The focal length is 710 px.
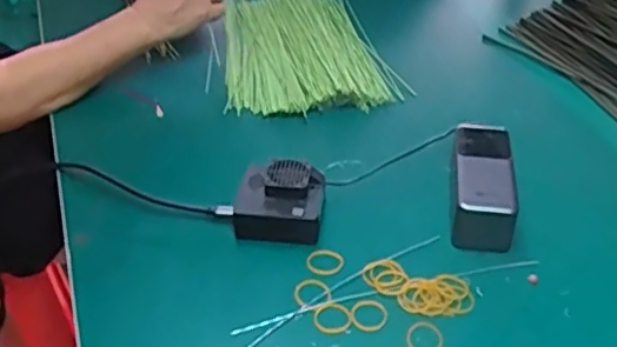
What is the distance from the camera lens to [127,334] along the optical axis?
22.77 inches

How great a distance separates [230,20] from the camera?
0.938 m

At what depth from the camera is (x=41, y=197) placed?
83.5 cm

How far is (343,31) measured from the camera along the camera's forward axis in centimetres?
92.2

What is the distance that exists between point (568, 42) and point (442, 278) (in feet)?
1.364

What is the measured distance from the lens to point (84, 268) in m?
0.630

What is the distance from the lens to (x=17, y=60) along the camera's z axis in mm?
750

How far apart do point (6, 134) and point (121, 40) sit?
0.162 meters

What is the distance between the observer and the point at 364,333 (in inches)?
22.68

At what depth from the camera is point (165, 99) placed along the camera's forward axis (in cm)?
82.5

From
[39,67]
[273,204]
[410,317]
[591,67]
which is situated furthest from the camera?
[591,67]

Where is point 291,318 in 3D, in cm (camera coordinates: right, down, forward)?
(-1.4, 11.8, 58.2)

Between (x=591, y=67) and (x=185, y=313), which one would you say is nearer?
(x=185, y=313)

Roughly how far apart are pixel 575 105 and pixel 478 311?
0.323m

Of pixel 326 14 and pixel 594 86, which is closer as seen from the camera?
pixel 594 86

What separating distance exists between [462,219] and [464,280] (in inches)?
2.14

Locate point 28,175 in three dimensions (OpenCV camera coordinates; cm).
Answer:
(-29.8, 0.2, 76.9)

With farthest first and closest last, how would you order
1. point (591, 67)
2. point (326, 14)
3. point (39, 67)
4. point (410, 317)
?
1. point (326, 14)
2. point (591, 67)
3. point (39, 67)
4. point (410, 317)

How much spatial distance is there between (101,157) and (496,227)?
16.71 inches

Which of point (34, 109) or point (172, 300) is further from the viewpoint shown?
point (34, 109)

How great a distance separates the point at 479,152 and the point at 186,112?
336 millimetres

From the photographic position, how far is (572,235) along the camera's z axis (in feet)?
2.108

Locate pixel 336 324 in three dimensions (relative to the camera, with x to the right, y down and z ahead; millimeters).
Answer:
(23, 123, 582)
